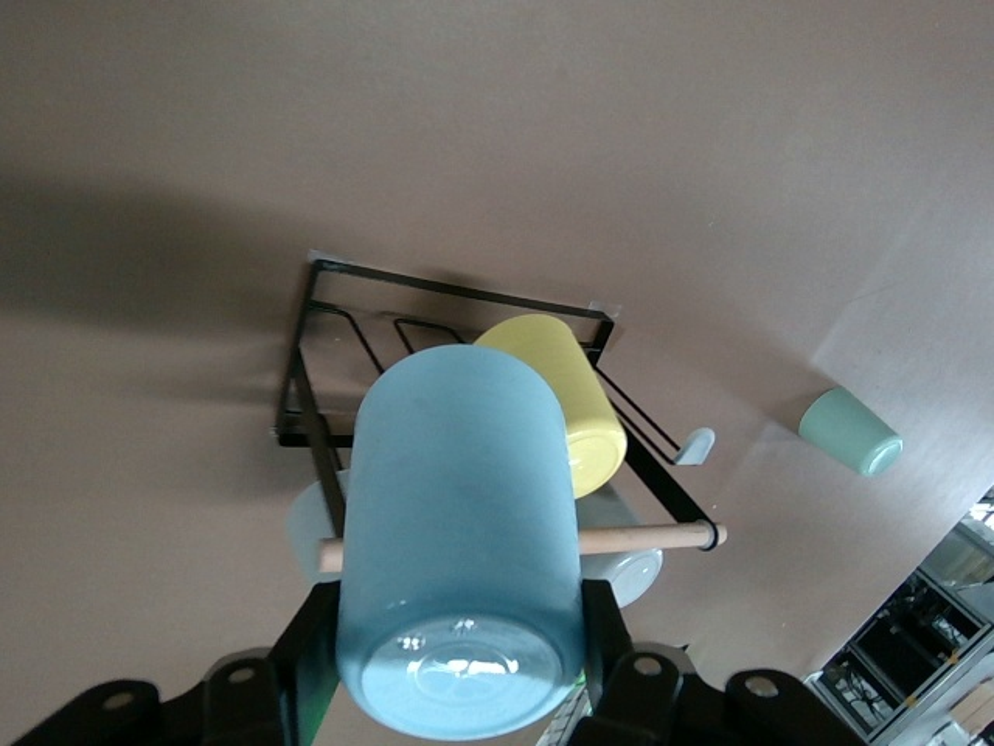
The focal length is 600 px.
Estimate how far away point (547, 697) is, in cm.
13.4
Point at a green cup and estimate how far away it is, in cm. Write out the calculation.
Position in the image: (841, 426)
Edge pixels: (836, 458), (868, 409)
Apparent size = √((868 - 836)² + (458 - 409)²) = 59 px
Real size ≈ 6.5 cm
Distance from the camera = focal length × real size / apparent size = 600 × 6.5 / 59 = 66.1 cm
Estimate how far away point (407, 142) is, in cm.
34.6
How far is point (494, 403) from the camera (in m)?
0.165
